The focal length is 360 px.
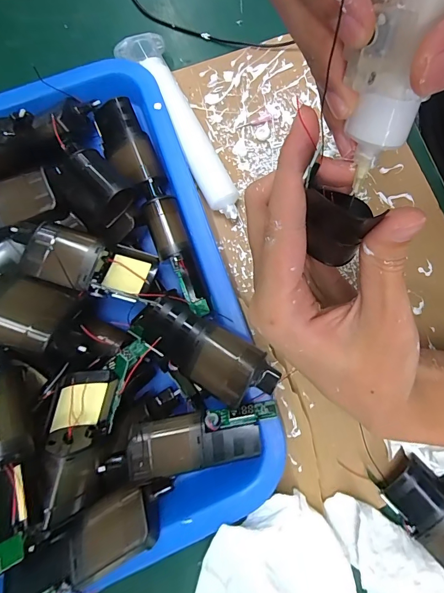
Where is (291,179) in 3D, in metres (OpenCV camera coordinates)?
(0.027, -0.045, 0.125)

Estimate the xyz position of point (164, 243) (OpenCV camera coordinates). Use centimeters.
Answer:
(-3.5, -4.2, 25.5)

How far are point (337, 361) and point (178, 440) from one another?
0.393 feet

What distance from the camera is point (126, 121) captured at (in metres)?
0.271

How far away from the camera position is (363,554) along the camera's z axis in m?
0.261

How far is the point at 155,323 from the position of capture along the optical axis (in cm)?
24.9

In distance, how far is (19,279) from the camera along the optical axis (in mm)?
251

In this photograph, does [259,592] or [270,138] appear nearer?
[259,592]

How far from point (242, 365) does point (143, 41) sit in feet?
0.884

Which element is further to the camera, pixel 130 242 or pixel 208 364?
pixel 130 242

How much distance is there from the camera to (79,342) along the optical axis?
25.3cm

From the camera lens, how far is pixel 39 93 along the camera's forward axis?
279 millimetres

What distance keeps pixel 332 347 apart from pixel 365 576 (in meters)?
0.179

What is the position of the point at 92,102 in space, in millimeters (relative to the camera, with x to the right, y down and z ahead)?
(-99, -157, 280)

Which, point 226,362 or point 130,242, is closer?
point 226,362

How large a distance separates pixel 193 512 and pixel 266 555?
0.049 m

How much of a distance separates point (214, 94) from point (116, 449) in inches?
10.59

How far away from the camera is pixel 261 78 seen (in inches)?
11.10

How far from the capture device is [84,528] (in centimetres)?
27.5

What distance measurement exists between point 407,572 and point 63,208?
0.328 meters

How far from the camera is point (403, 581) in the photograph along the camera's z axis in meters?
0.255
